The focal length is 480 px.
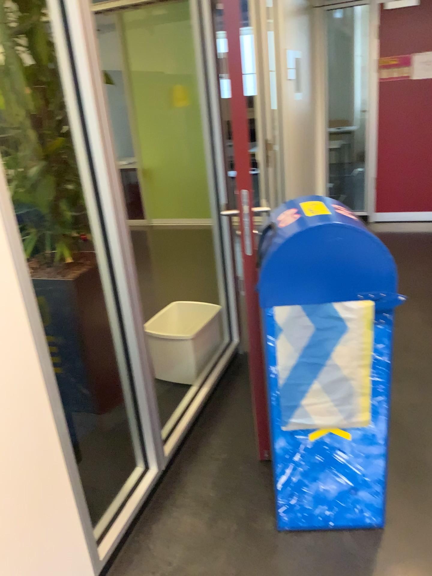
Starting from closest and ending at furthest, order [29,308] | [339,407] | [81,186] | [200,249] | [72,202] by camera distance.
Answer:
[29,308], [339,407], [81,186], [72,202], [200,249]

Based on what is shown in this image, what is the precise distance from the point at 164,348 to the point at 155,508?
0.86 m

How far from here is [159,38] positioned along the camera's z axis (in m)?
2.14

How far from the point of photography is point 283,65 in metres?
3.41

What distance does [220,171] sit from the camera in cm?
243

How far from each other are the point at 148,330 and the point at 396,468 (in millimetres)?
1299

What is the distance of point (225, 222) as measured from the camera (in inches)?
100.0

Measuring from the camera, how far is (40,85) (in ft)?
6.05

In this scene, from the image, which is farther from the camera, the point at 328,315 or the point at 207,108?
the point at 207,108

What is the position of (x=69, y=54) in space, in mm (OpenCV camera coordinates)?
(-414, -649, 1365)

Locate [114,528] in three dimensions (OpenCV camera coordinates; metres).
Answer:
(-0.34, 0.84, 1.62)

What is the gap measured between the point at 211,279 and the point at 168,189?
59 cm

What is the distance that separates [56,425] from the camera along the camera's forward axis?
4.16ft

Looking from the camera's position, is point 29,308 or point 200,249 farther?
point 200,249

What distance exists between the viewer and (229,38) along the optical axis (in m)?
2.30

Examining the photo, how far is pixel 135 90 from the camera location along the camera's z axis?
209 centimetres

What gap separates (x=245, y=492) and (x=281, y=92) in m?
2.71

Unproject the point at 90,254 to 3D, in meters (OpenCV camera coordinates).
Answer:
(-0.59, -0.13, 2.26)

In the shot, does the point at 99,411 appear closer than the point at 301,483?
No

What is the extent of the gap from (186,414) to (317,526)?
725mm

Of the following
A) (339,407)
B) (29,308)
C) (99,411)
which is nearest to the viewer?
(29,308)

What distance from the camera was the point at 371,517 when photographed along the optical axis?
162cm

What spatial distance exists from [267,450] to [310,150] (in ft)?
10.7
